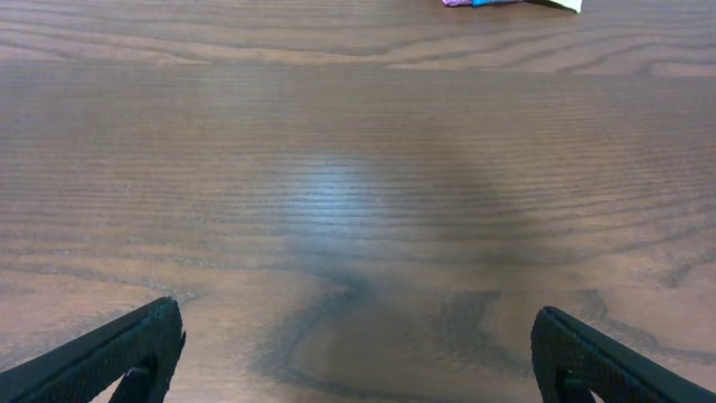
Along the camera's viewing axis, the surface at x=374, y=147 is 24.4 cm out.
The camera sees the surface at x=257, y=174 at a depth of 22.9 cm.
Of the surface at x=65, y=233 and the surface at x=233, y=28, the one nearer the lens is the surface at x=65, y=233.
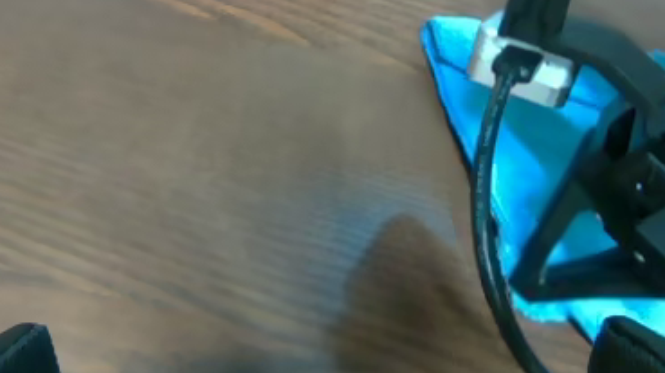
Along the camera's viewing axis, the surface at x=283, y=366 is 25.0 cm out.
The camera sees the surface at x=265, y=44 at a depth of 34.5 cm.
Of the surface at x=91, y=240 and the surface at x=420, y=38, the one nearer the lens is the surface at x=91, y=240.
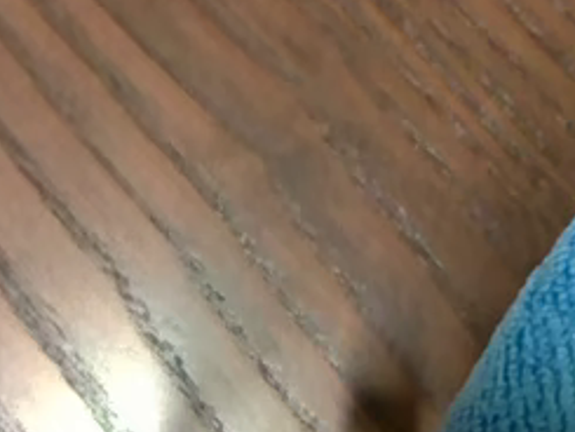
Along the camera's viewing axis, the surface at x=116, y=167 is 14.3 cm out.
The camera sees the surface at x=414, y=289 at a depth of 12.6 cm.
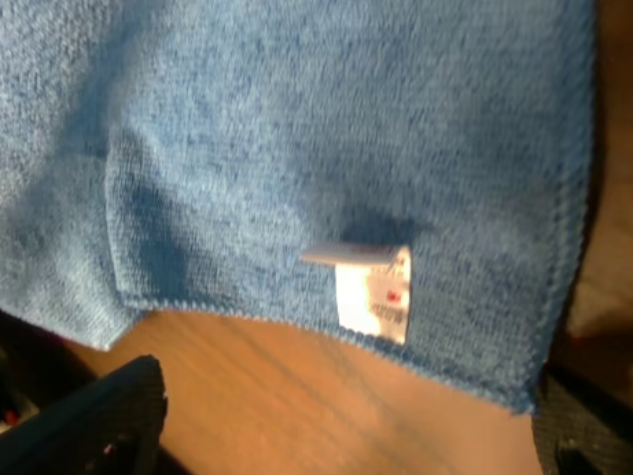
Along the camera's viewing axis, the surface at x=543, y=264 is 8.1 cm out.
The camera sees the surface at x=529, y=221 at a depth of 8.0 cm.
